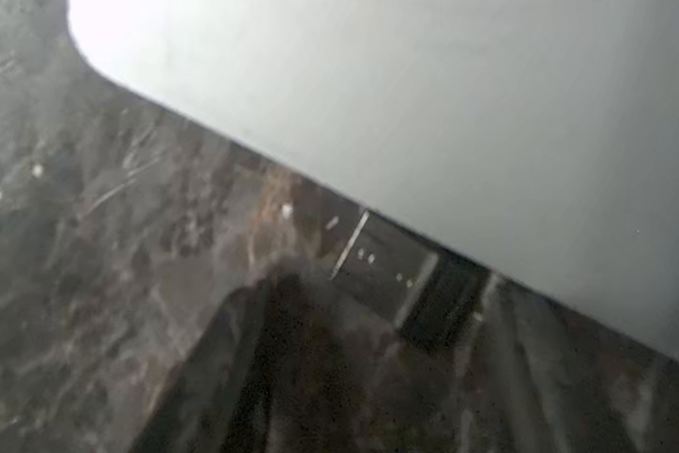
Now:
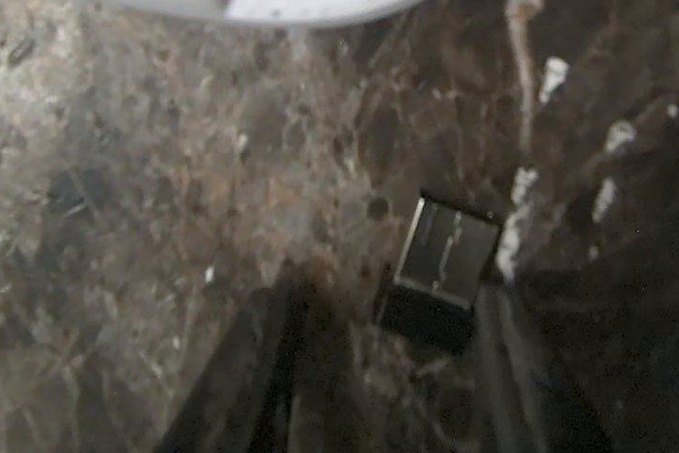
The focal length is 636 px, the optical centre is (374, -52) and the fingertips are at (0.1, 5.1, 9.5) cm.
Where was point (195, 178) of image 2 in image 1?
out of view
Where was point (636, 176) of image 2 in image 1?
[7, 236]
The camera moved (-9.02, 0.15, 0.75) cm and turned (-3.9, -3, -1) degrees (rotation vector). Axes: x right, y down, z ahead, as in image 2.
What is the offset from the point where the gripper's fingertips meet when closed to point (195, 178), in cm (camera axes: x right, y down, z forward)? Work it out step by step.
Match in image 1: out of view, so can't triangulate
Estimated depth ~ 9.6 cm
Right of the camera ~ -2.7 cm
Down from the camera ~ 3.2 cm
From the fingertips = (right, down, depth) - fingertips = (-2.7, 3.2, 9.6) - (0.1, 5.1, 9.5) = (-2.8, -1.9, 0.1) cm
Between the fingers? maybe
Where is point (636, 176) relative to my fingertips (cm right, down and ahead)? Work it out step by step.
Match in image 1: (7, 236)
Lens distortion: small
Without the rotation = (7, 236) rotated by (3.9, 3, 1) degrees = (55, 172)
Disparity in x = 55 - 636 = -581 px
Pixels from centre = 55 - 374 = -319 px
Depth = (focal length * move right - pixels from centre * move ahead) / disparity = (636 * (-9.02) - (-319) * 0.75) / (-581) = (-5736.72 - (-239.25)) / (-581) = -5497.47 / (-581) = 9.5 cm
Right of the camera ~ 3.9 cm
Down from the camera ~ 3.2 cm
From the fingertips = (right, down, depth) - fingertips = (3.9, 3.2, 9.5) - (0.1, 5.1, 9.5) = (3.8, -1.9, 0.0) cm
Between the fingers? maybe
